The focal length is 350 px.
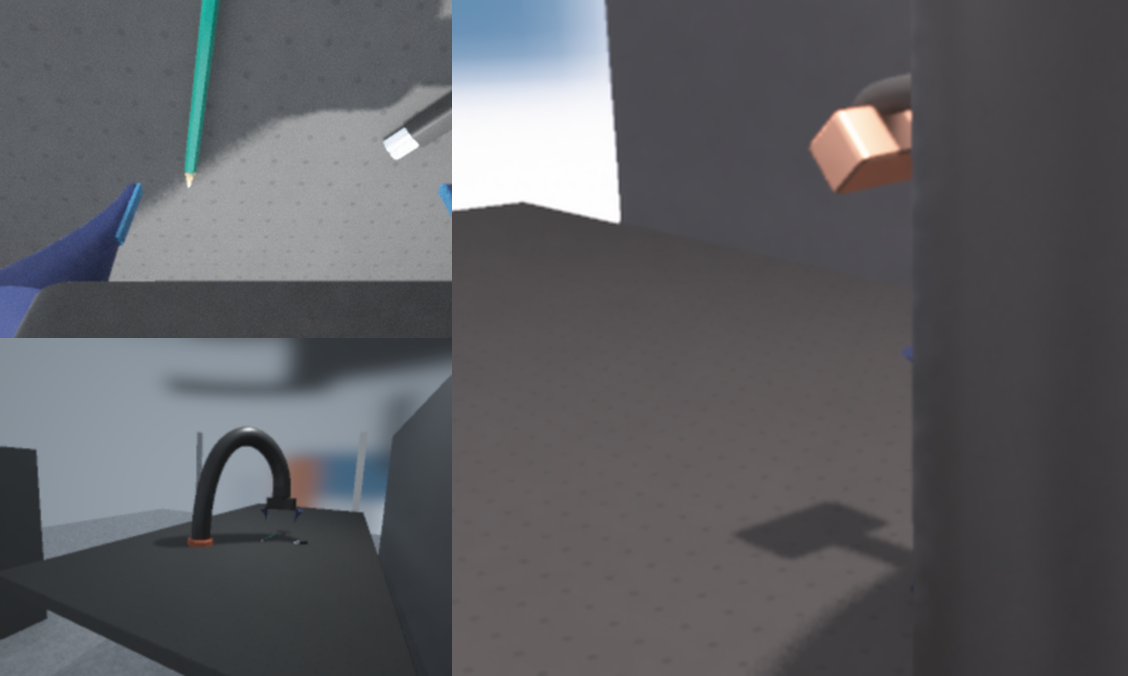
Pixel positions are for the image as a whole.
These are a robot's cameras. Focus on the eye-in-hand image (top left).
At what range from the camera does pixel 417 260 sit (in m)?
0.285

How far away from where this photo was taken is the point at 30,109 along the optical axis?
19.9 cm

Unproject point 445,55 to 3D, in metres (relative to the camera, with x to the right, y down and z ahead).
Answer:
(0.112, -0.057, 0.160)

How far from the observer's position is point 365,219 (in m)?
0.251

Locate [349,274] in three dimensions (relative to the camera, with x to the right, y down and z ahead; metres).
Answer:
(0.112, 0.094, 0.304)

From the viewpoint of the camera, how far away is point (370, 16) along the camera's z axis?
0.493ft

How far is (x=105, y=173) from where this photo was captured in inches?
9.06

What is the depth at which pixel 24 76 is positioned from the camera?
0.607ft

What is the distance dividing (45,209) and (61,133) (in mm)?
74

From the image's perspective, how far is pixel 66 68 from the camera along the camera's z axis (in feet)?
0.590

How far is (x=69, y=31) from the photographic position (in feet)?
0.547

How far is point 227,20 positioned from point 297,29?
3.3cm
